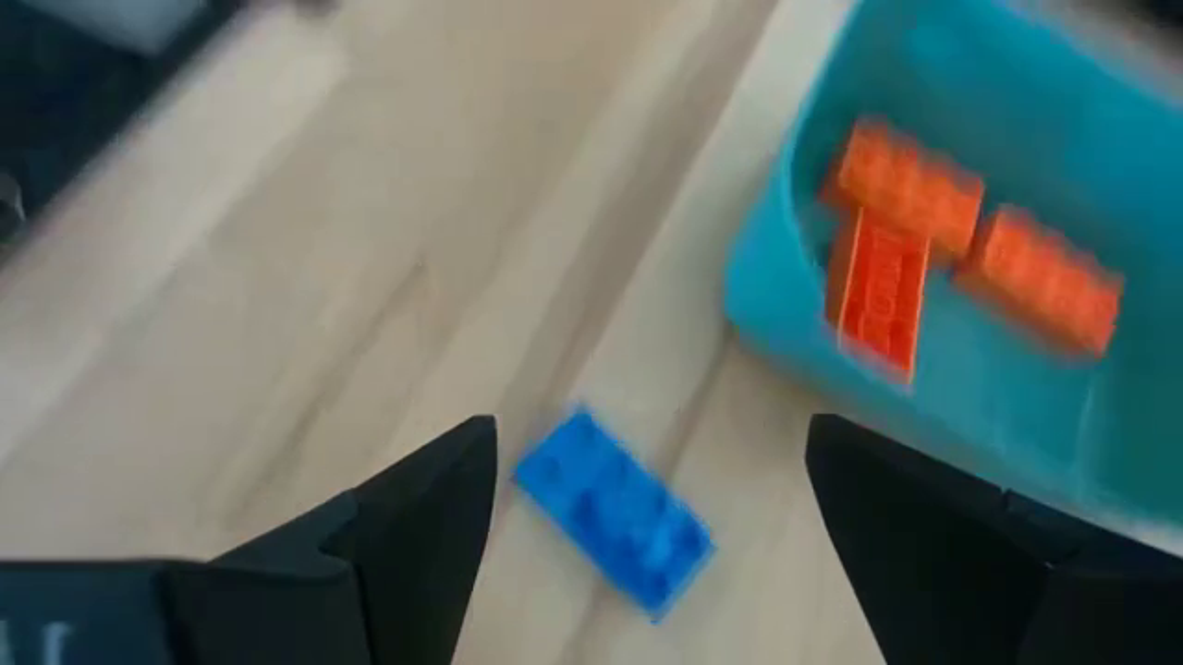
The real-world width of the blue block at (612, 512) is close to 3.2 cm.
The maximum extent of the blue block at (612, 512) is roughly 6.4 cm.
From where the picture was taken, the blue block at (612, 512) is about 18.3 cm away.
